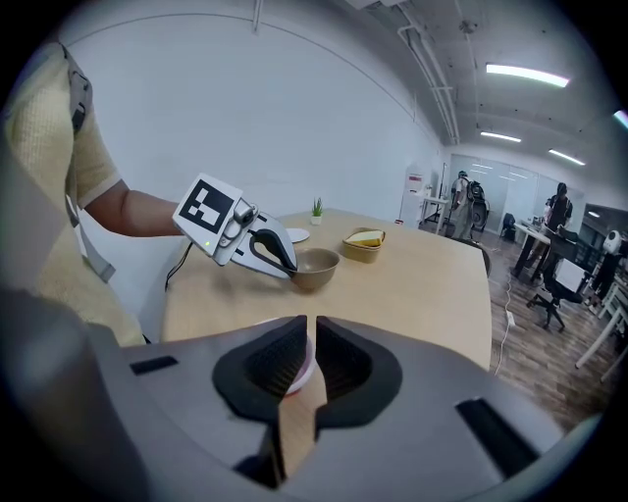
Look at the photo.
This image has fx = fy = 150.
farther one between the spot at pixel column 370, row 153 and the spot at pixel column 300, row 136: The spot at pixel column 370, row 153
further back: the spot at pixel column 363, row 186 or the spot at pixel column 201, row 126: The spot at pixel column 363, row 186
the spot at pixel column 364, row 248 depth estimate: 39 cm
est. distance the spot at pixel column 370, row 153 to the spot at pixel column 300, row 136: 89 cm
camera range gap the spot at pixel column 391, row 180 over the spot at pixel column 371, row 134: 53 cm
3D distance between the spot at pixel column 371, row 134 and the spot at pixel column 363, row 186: 58 cm
